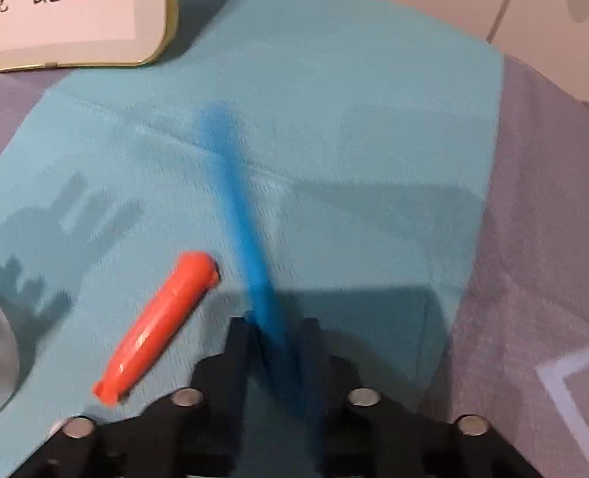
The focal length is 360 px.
**Question:** Depth to the orange pen at (160, 327), please. In centimeters, please. Just the number.
**Answer:** 11.7

**Question:** closer to camera: pixel (111, 111) or pixel (318, 242)?
**Answer:** pixel (318, 242)

**Question:** What's the depth to the blue pen at (238, 200)? In centimeters, please. Just the number.
**Answer:** 14.8

